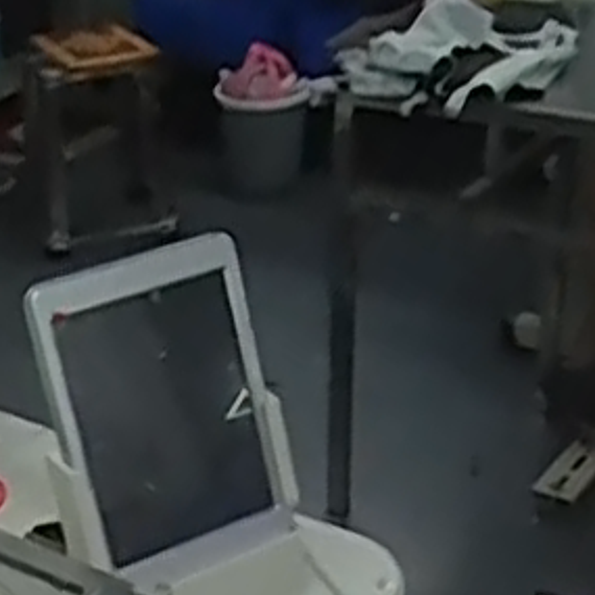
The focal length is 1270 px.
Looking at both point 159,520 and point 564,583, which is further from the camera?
point 564,583

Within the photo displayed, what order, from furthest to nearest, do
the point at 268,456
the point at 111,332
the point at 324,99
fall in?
the point at 324,99 > the point at 268,456 > the point at 111,332

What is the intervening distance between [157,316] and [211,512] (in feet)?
0.44

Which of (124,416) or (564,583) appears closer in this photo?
(124,416)

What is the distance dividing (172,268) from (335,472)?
1.41m

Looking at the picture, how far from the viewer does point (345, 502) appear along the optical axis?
2.17 metres

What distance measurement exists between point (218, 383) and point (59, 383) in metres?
0.11

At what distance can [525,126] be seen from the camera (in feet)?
6.13

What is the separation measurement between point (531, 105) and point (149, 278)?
115.8 centimetres

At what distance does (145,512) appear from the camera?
80.4 cm

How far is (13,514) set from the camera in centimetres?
96.2

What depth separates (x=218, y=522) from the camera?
0.83 metres

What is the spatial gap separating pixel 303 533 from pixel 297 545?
1.3 cm

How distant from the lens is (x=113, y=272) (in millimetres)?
784

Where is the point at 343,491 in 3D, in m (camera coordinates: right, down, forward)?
(0.079, 0.335, 2.184)

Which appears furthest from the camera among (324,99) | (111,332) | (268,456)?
(324,99)

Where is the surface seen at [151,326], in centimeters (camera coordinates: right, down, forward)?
(-9.3, 1.9, 80.2)

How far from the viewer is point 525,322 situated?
256.0cm

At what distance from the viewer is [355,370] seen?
2318mm

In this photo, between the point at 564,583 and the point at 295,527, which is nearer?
the point at 295,527

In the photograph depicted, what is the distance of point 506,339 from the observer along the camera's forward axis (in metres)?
2.55

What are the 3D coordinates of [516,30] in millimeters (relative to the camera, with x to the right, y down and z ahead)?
(377, -462, 2302)

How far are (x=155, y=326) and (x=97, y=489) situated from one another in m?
0.11
